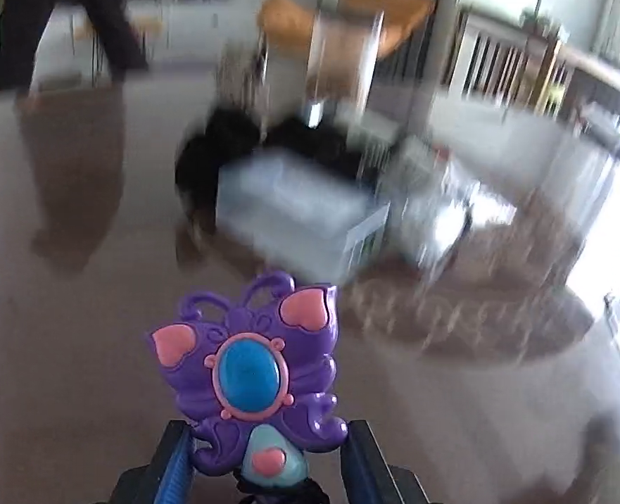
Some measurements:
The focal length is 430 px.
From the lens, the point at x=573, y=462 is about 14.8 cm away.
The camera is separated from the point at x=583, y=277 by 27.2 cm.
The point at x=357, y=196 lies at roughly 22.1 cm from the camera.
